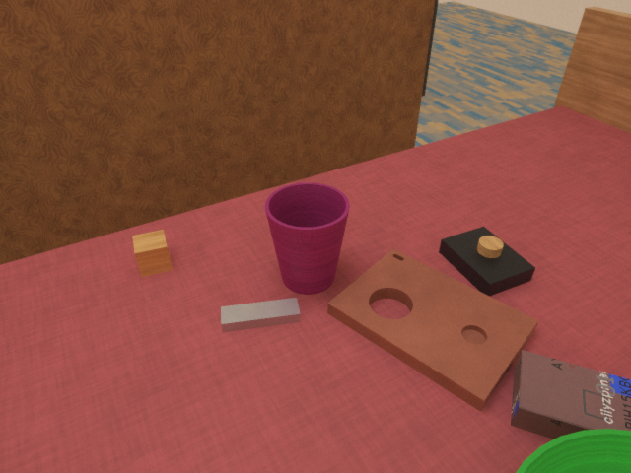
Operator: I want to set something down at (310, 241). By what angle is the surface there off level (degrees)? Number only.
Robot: 82
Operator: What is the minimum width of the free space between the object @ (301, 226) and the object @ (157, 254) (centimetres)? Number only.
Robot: 9.9
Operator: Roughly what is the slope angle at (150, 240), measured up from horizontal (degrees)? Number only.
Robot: 0
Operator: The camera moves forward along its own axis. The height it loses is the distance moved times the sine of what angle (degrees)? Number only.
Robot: 37
